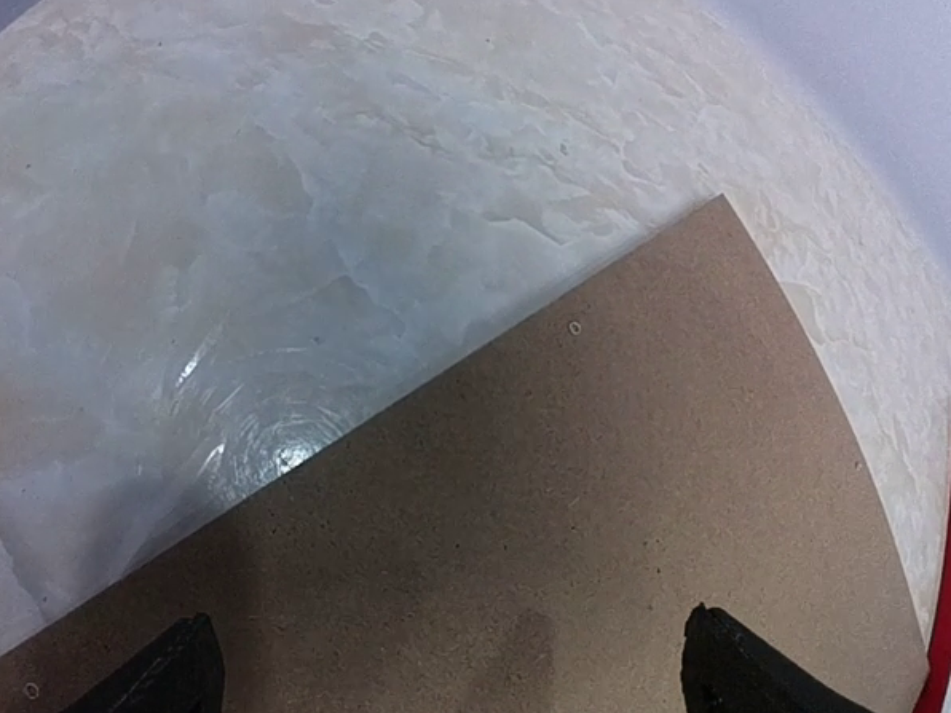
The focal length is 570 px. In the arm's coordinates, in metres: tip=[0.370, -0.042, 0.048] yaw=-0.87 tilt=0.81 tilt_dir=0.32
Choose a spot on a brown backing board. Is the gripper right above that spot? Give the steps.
Brown backing board: at (474, 579)
Where the gripper would land: (392, 624)
Error right in the image ≈ 0.023 m
Error up in the image ≈ 0.010 m
Image right, in the arm's axes = (cos(yaw), sin(yaw)) = (cos(-0.87), sin(-0.87)) = (0.645, -0.764)
Image up, in the arm's axes = (-sin(yaw), cos(yaw)) = (0.764, 0.645)
Move = error right × image right + error up × image up = 0.023 × (0.645, -0.764) + 0.010 × (0.764, 0.645) = (0.022, -0.011) m
Target = tip + move = (0.370, -0.042) + (0.022, -0.011) = (0.392, -0.053) m
Length of the move = √(0.022² + (-0.011)²) = 0.025 m
Lined up (within 0.02 m)? 0.025 ≥ 0.02, so no
